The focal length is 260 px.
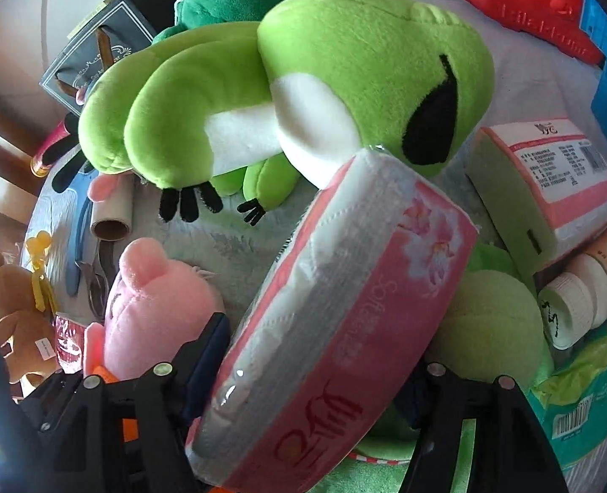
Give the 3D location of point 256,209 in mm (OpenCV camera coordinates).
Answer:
(-31, -24, 166)

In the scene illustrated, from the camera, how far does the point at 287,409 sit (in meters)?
0.062

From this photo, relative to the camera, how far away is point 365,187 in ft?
0.227

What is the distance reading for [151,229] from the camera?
21.4cm

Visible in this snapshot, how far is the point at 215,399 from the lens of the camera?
0.066 meters

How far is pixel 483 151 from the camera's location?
125 mm

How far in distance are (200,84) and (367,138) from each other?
0.060m

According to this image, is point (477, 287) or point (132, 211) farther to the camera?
point (132, 211)

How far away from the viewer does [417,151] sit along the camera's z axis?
0.084m

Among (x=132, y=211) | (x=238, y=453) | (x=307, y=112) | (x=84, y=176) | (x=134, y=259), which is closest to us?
(x=238, y=453)

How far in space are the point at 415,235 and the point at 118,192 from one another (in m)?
0.255

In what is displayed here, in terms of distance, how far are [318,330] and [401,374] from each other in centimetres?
3.1

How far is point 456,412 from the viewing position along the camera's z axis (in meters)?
0.053

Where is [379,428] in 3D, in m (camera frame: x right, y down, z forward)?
(0.044, 0.102, 0.114)

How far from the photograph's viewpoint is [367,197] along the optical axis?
2.69 inches

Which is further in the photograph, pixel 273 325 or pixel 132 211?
pixel 132 211

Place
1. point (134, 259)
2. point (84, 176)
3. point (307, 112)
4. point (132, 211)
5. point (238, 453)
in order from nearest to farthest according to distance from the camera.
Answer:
point (238, 453) → point (307, 112) → point (134, 259) → point (132, 211) → point (84, 176)

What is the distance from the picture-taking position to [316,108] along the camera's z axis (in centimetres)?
7.6

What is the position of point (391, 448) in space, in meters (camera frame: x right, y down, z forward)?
(0.051, 0.114, 0.108)

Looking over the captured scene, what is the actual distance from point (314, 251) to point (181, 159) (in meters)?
0.055

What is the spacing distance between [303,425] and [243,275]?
0.125 metres

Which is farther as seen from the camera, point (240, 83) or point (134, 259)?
point (134, 259)
